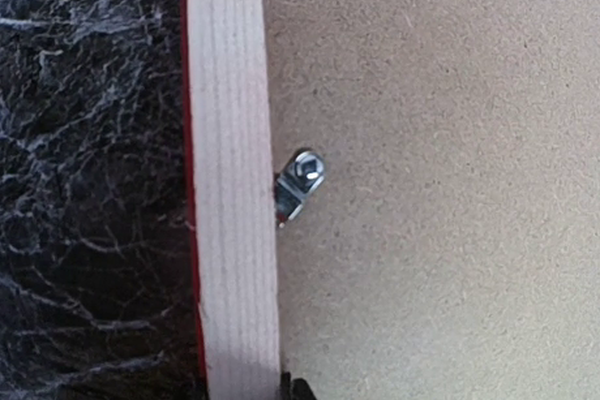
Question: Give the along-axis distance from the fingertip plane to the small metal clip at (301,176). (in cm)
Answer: 2.9 cm.

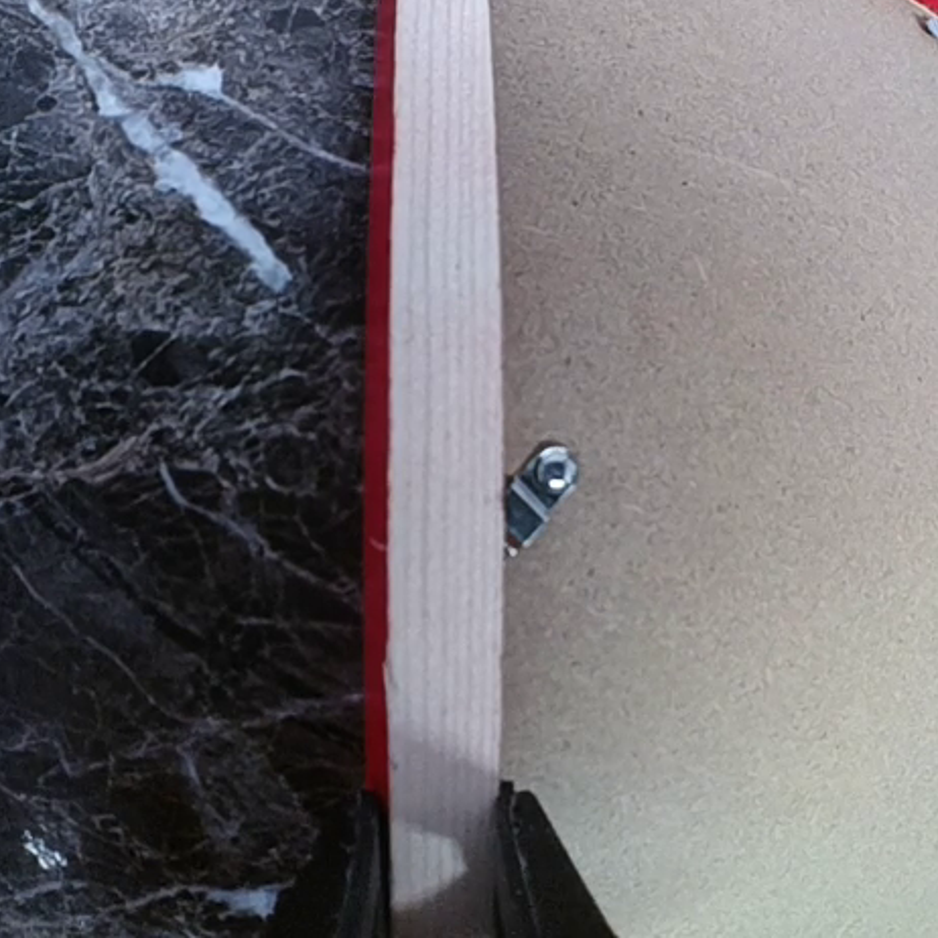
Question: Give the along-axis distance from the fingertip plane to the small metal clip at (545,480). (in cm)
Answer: 3.3 cm.

